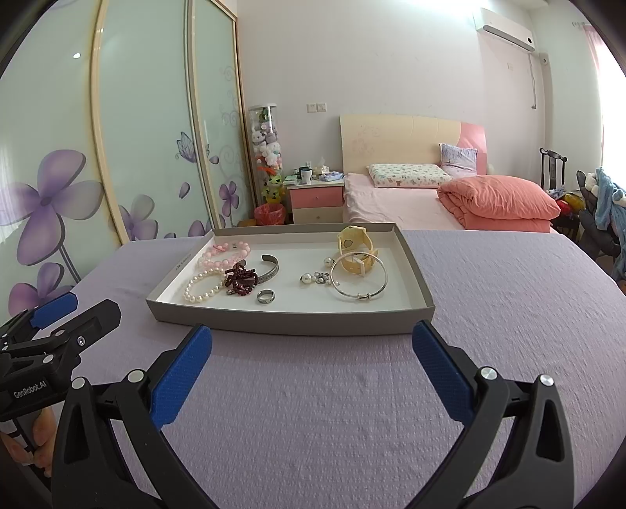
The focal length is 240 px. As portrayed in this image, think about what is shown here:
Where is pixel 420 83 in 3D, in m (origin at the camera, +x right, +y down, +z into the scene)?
(1.002, -1.583, 1.664)

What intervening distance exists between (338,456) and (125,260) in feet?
1.78

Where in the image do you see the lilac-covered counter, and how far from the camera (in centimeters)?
[352, 411], 15.9 centimeters

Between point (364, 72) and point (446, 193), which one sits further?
point (364, 72)

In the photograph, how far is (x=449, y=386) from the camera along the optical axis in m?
0.06

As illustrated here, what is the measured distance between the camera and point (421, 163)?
196.7 cm

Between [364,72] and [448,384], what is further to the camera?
[364,72]

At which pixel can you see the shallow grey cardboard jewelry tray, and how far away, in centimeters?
[290,327], 22.6 centimeters

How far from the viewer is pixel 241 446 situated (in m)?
0.13

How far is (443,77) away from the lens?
1.58 meters

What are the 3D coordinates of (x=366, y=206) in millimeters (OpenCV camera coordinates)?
(330, -292, 1419)

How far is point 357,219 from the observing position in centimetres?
128.0

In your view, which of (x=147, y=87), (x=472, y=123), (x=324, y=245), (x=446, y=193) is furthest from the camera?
(x=472, y=123)

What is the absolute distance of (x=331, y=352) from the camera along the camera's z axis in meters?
0.21

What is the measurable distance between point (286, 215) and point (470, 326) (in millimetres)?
2064

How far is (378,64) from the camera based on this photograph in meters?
1.63

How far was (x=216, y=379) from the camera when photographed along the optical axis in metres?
0.19

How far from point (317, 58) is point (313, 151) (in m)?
0.92

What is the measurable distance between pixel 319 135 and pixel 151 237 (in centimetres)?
167.8
